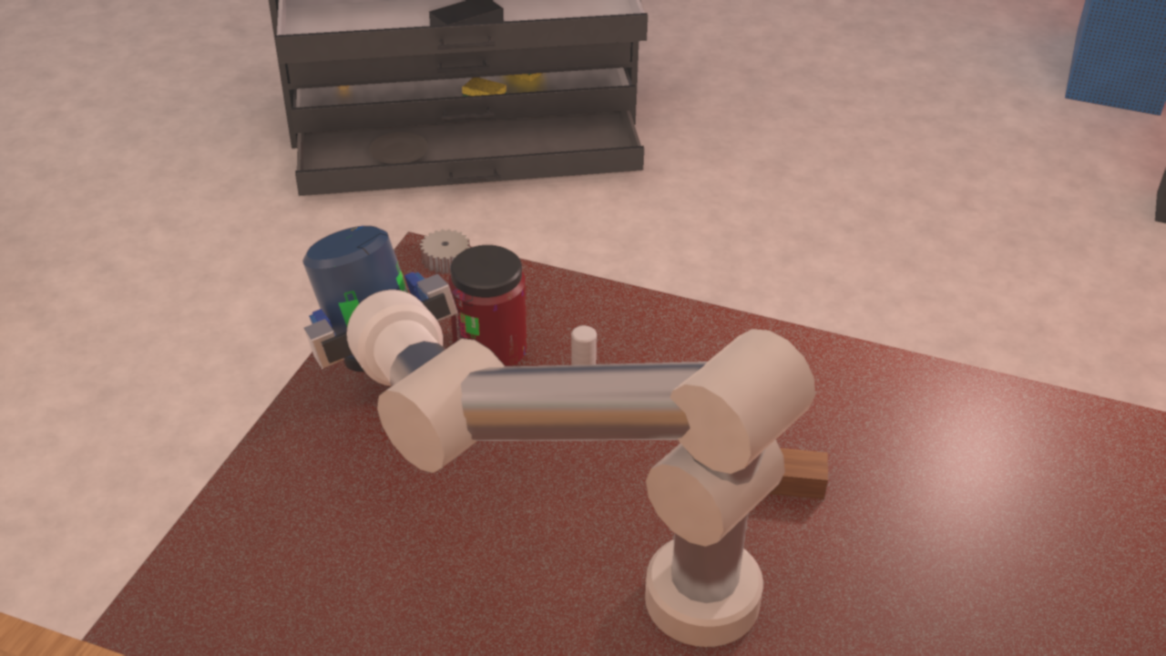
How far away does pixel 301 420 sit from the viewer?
129.3 cm

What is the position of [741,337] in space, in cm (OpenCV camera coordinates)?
(11.6, 0.7, 97.2)

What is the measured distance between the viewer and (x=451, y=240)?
4.861ft

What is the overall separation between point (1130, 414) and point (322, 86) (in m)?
2.310

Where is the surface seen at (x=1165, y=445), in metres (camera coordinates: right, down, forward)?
(0.561, 0.113, 1.279)

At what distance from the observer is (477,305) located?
1.285m

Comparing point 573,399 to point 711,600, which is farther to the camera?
point 711,600

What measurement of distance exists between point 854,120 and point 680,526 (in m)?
2.565

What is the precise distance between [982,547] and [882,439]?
0.149 meters

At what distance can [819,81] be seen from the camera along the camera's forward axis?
3.566 metres

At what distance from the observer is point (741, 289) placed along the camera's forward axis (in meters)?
2.886

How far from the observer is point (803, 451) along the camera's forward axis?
1.232 metres

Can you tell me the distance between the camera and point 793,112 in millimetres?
3444

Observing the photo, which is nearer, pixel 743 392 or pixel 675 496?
pixel 743 392

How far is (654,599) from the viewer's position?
3.589 ft

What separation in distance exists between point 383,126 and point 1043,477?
2.229 m

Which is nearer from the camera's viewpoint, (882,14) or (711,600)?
(711,600)
